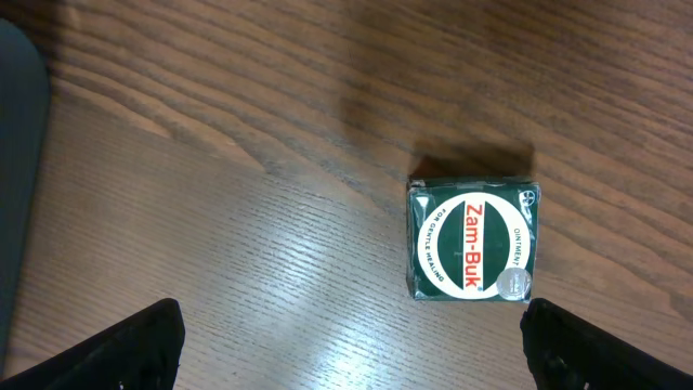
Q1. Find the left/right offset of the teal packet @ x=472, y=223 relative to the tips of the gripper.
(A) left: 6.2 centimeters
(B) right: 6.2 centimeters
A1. B

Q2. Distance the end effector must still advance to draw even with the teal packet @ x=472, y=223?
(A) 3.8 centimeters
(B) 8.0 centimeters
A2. B

